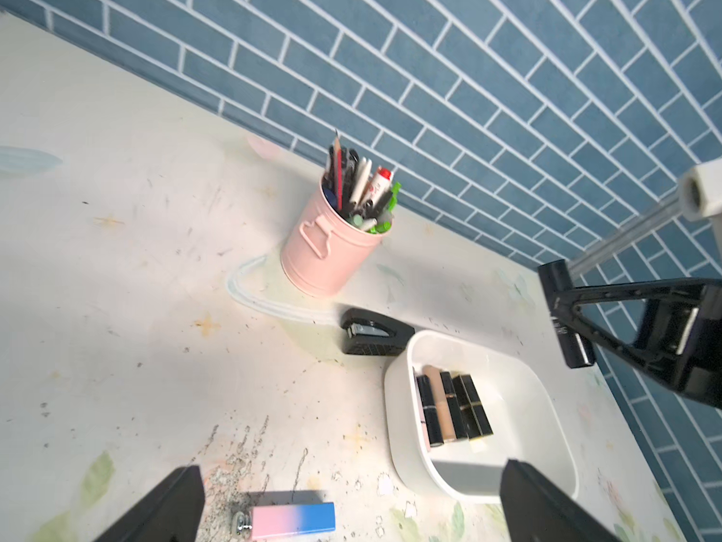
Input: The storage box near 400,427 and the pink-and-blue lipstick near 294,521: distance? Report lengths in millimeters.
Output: 124 mm
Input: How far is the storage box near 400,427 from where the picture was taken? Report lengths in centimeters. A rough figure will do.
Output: 32 cm
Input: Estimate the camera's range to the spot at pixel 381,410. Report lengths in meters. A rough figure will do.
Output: 0.36 m
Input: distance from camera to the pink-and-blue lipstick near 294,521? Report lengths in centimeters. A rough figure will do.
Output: 24 cm
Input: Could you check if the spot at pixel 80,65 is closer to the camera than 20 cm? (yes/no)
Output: No
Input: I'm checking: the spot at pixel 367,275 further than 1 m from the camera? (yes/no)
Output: No
